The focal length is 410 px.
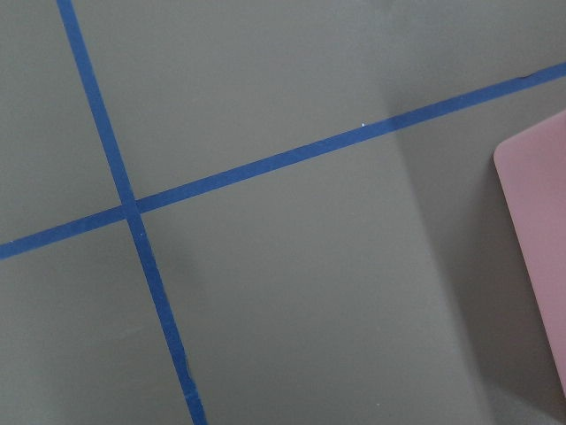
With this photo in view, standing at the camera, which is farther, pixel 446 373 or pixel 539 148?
pixel 446 373

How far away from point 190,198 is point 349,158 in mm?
118

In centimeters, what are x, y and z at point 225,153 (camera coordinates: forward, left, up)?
(29.5, 4.2, 4.3)

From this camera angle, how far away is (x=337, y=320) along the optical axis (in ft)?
0.969

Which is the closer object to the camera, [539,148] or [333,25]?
[539,148]

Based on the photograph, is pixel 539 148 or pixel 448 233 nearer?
pixel 539 148

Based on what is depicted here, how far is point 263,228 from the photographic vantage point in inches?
11.59

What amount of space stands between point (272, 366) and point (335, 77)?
0.213 meters

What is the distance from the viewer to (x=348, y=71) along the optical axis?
0.299m

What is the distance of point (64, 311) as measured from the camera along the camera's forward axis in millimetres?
289

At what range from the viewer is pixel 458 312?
0.299 meters

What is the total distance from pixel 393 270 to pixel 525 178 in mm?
106

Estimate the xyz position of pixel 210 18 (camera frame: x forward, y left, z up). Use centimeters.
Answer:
(29.6, 5.2, 14.2)

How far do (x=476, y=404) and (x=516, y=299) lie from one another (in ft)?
0.267

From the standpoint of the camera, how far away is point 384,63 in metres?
0.300

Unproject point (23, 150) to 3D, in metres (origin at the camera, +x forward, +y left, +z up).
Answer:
(0.290, 0.184, 0.045)

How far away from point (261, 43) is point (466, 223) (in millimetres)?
198

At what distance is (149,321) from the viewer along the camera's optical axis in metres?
0.290

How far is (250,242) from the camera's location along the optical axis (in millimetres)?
294

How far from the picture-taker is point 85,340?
0.947 ft

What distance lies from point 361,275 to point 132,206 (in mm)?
171
